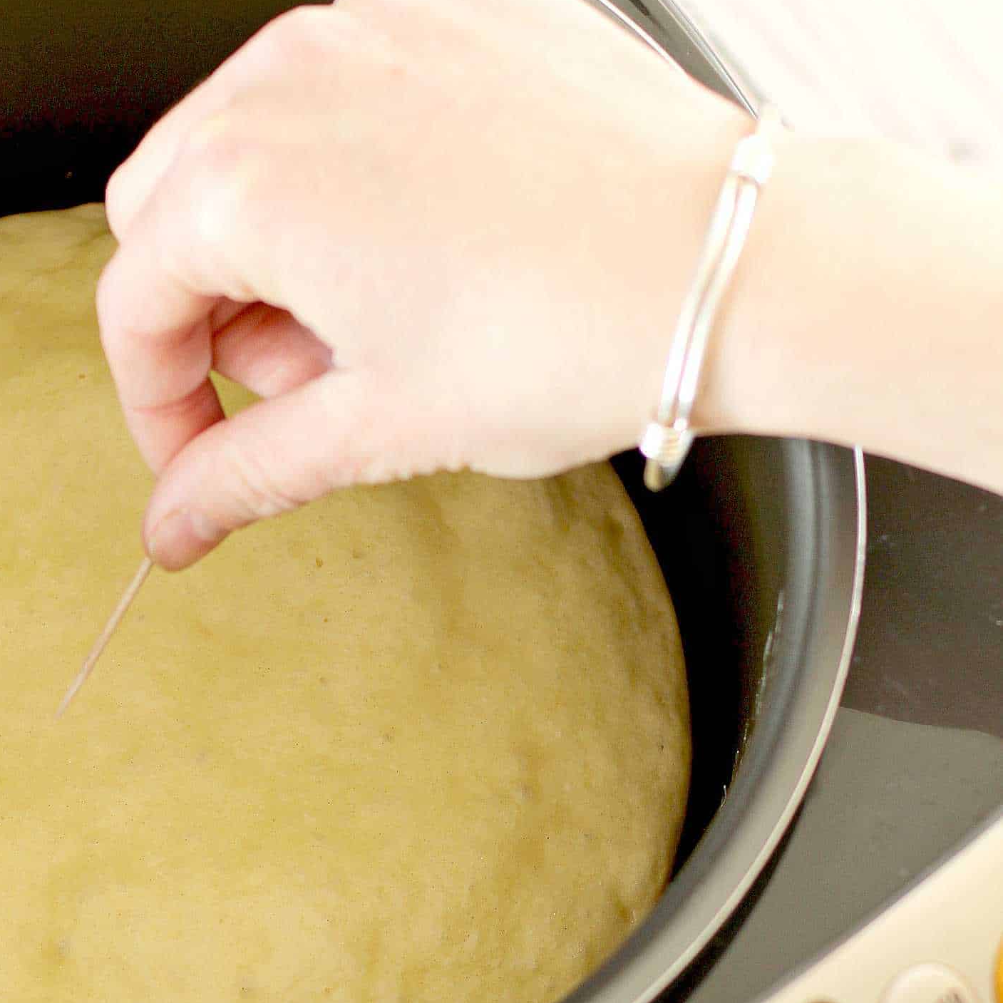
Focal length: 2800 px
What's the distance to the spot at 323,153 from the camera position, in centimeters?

44.6

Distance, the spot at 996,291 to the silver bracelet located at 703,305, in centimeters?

4.5

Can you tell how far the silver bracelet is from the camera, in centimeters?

42.9

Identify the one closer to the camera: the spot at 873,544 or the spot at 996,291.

spot at 996,291

